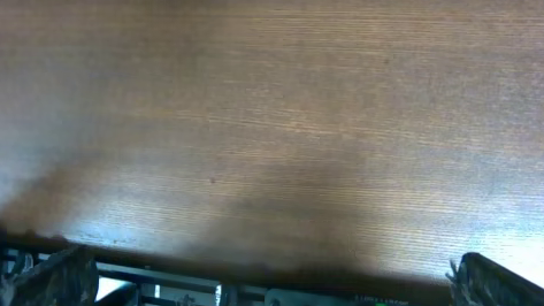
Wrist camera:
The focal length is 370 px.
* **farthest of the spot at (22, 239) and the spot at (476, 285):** spot at (22, 239)
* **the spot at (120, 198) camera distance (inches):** 15.7
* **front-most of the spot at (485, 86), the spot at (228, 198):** spot at (485, 86)
